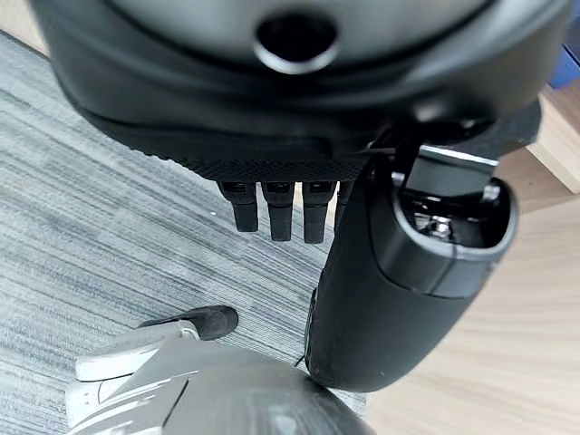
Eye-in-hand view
| pixel (44,333) depth estimate | 0.453 metres |
| pixel (152,258) depth | 0.535 metres |
| pixel (194,28) depth | 0.040 metres |
| pixel (37,272) depth (from camera) | 0.461 metres |
